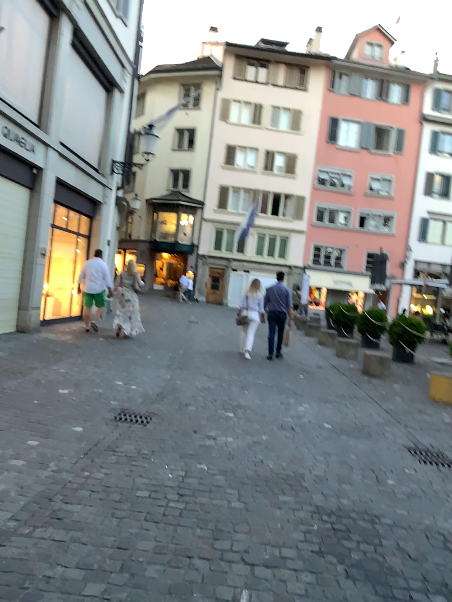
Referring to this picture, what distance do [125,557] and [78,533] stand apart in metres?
0.33

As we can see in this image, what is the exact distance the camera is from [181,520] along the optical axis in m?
2.85

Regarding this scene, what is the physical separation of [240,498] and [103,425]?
69.4 inches

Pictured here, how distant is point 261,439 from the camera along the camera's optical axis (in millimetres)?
4594

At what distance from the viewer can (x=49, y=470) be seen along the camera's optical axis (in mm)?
3387

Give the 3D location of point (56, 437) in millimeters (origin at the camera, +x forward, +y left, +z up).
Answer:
(4059, 1371, -1164)

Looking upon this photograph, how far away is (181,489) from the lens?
10.8 feet

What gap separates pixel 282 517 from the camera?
119 inches

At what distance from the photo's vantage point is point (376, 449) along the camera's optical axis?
4859mm

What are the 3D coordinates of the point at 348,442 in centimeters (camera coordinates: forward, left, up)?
(492, -122, -146)

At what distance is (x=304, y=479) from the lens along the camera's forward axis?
372cm

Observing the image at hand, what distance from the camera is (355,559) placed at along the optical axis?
8.65 feet

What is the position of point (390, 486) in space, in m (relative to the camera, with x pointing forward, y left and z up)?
(3.86, -1.28, -1.49)

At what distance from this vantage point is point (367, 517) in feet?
10.5
